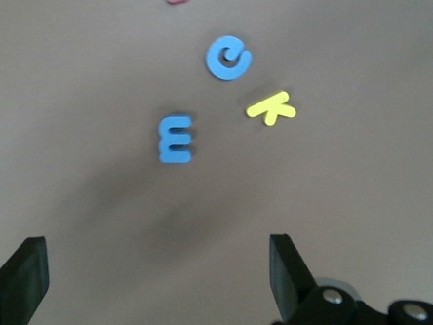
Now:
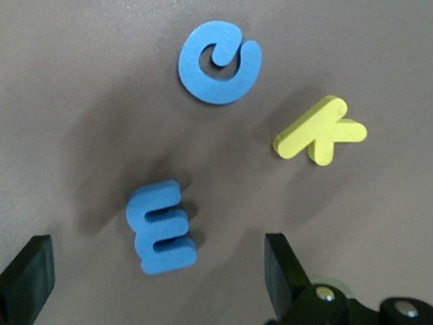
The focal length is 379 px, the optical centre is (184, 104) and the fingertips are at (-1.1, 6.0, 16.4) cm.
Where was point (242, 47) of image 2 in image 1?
[242, 53]
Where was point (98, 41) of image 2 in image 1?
[168, 31]
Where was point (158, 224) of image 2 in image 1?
[174, 135]
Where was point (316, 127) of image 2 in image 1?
[269, 104]
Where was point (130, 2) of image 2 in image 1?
[190, 15]
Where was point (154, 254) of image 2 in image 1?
[168, 151]
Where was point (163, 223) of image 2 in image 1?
[177, 135]
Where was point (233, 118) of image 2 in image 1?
[229, 89]
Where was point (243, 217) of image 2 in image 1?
[220, 144]
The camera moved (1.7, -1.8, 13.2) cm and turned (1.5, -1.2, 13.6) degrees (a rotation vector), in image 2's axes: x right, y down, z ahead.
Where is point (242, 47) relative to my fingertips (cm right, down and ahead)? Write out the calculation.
In image 1: (242, 53)
Lens distortion: small
Corrected for the turn = (242, 53) rotated by (-1.5, 1.2, -13.6) degrees = (237, 50)
Parallax in x = 237 - 242 = -5 px, too small to triangulate
Estimated depth ~ 14.6 cm
Right of the camera = (x - centre x) * depth / focal length = (242 - 184) * 14.6 / 379 = 2.2 cm
Down from the camera = (y - centre y) * depth / focal length = (47 - 104) * 14.6 / 379 = -2.2 cm
Offset = (right, down, depth) - fingertips = (2.2, -2.2, 14.6) - (-1.1, 6.0, 16.4) = (3.3, -8.2, -1.8) cm
If I closed now, would that point be between the fingertips? no
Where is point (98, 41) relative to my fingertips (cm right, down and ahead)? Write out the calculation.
In image 1: (168, 31)
Lens distortion: small
Corrected for the turn = (168, 31) rotated by (-1.5, 1.2, -13.6) degrees = (160, 46)
Parallax in x = 160 - 98 = 62 px
Pixels from centre = 160 - 184 = -24 px
Depth = (focal length * move right - pixels from centre * move ahead) / parallax = (379 * 1.7 - (-24) * 13.2) / 62 = (644.3 - (-316.8)) / 62 = 961.1 / 62 = 15.5 cm
Right of the camera = (x - centre x) * depth / focal length = (98 - 184) * 15.5 / 379 = -3.5 cm
Down from the camera = (y - centre y) * depth / focal length = (41 - 104) * 15.5 / 379 = -2.6 cm
Offset = (right, down, depth) - fingertips = (-3.5, -2.6, 15.5) - (-1.1, 6.0, 16.4) = (-2.4, -8.6, -0.9) cm
If I closed now, would that point be between the fingertips? no
